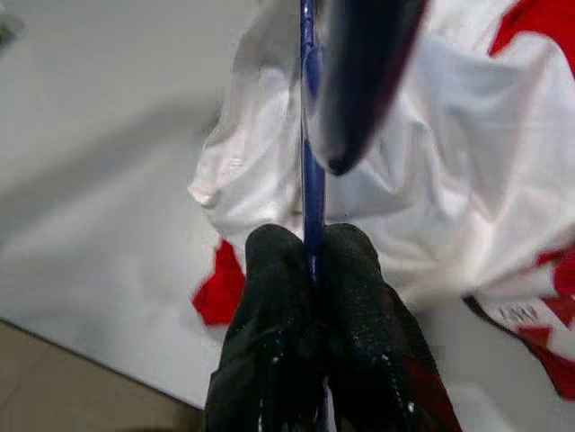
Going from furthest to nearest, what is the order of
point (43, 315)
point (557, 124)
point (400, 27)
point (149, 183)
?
1. point (149, 183)
2. point (43, 315)
3. point (557, 124)
4. point (400, 27)

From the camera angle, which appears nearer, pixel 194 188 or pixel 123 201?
pixel 194 188

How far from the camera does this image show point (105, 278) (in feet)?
0.860

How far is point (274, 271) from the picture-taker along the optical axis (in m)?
0.074

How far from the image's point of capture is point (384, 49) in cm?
7.1

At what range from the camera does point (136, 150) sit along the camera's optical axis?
1.166ft

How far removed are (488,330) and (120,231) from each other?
266 millimetres

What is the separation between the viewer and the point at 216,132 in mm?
194

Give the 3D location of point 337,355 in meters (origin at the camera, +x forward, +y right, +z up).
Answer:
(0.062, 0.008, -0.024)

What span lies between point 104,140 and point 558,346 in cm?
39.3

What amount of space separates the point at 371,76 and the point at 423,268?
13.3 cm

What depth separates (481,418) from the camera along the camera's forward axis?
0.613ft

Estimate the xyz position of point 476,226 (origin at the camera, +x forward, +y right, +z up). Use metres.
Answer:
(0.174, 0.089, -0.006)

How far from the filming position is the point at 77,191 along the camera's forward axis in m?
0.326

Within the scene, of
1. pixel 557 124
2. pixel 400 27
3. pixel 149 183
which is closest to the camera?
pixel 400 27

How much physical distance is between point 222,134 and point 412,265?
12.0cm

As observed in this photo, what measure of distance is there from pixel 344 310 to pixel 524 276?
0.149 m

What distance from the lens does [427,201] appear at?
18.4 cm

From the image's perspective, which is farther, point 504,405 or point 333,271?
point 504,405

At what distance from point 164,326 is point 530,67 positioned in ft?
0.791

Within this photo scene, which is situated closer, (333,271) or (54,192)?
(333,271)

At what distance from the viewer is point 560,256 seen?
16.6cm

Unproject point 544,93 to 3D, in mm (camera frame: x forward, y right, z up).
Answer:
(157, 110, 51)
